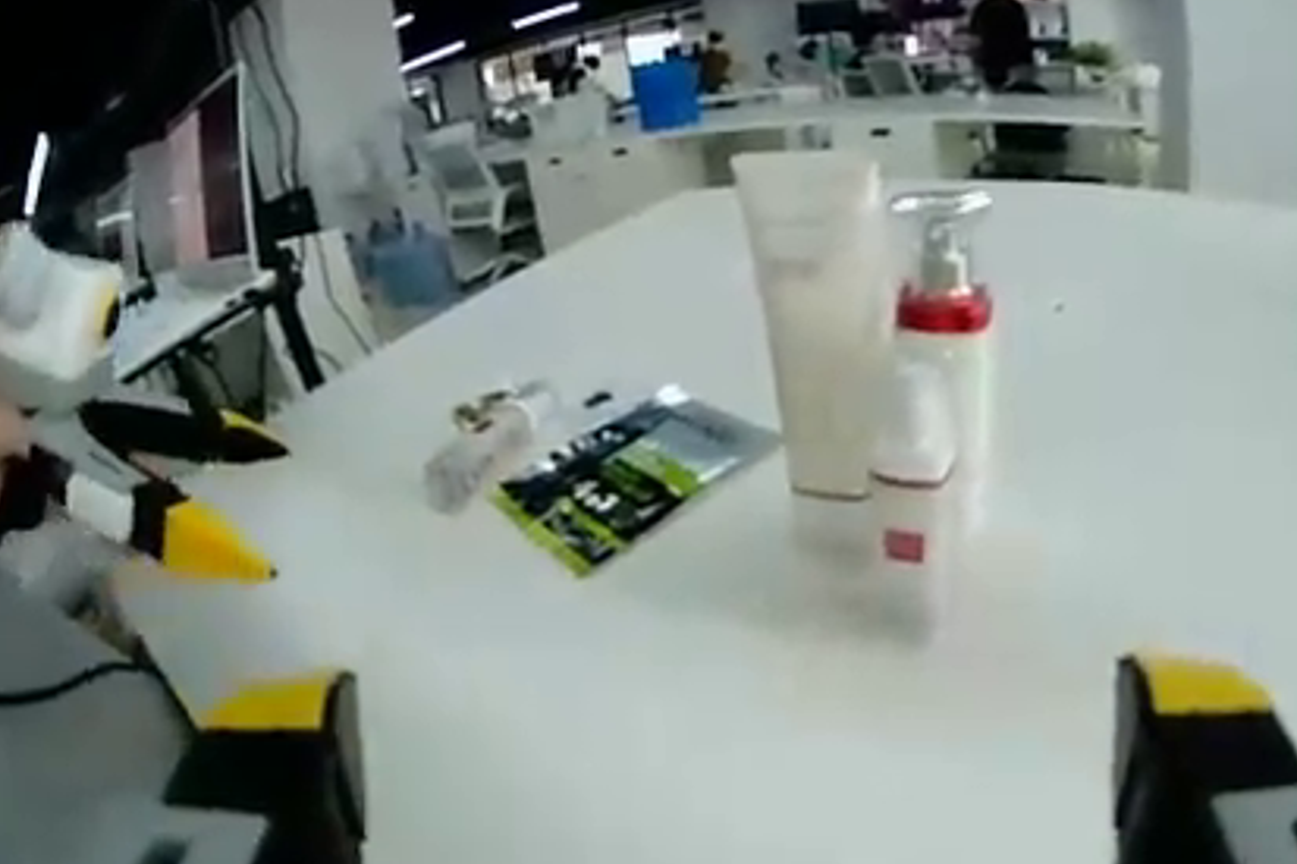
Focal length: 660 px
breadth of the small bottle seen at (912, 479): 3.0 centimetres
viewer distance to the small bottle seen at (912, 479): 21.8 centimetres
